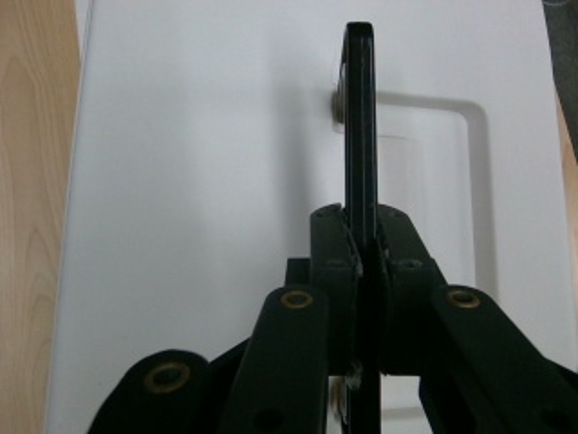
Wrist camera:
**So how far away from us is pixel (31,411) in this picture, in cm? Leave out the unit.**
27.1

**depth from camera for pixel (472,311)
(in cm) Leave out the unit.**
6.6

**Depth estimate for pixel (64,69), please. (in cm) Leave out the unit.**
30.7

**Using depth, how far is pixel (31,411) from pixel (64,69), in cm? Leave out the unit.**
23.9

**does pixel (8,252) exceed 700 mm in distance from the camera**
no

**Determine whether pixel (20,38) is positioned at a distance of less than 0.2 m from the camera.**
no

